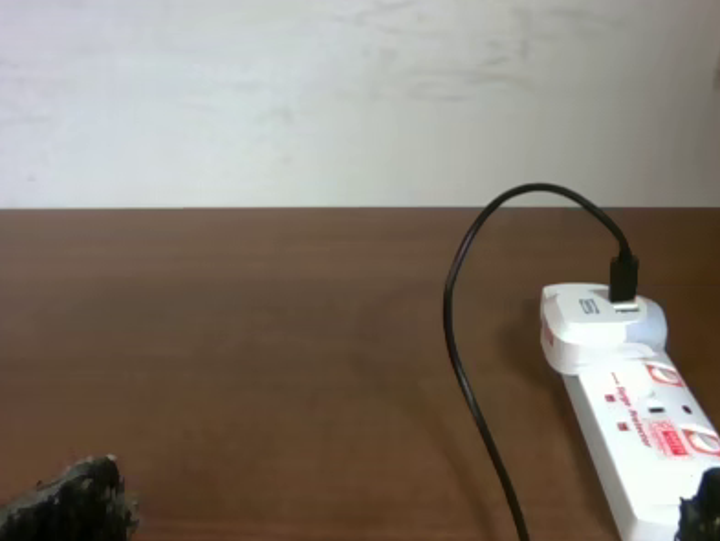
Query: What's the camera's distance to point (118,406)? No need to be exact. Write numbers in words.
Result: fifteen inches
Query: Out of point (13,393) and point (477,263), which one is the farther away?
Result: point (477,263)
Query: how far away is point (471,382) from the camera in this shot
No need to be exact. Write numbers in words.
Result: fifteen inches
